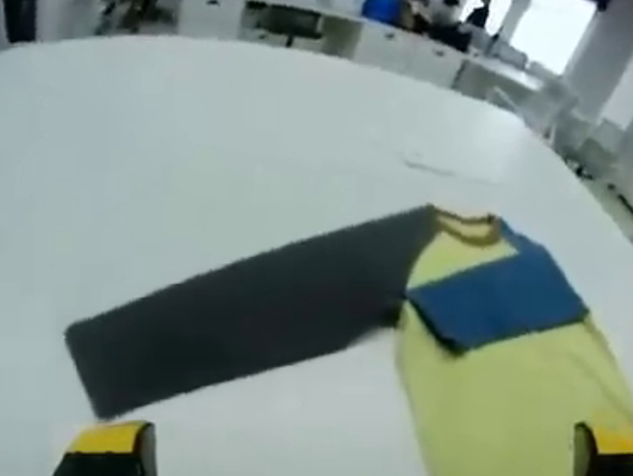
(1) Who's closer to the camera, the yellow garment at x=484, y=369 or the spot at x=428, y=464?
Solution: Checking the yellow garment at x=484, y=369 against the spot at x=428, y=464, the one with less depth is the spot at x=428, y=464.
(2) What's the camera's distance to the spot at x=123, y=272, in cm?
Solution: The estimated depth of the spot at x=123, y=272 from the camera is 30.5 centimetres.
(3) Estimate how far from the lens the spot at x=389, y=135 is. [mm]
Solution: In this image, the depth of the spot at x=389, y=135 is roughly 671 millimetres.
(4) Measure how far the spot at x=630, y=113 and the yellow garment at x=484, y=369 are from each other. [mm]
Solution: The actual distance between the spot at x=630, y=113 and the yellow garment at x=484, y=369 is close to 4875 millimetres.
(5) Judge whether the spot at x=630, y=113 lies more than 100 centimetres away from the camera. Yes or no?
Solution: yes
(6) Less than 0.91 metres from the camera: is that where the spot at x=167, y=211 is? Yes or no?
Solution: yes
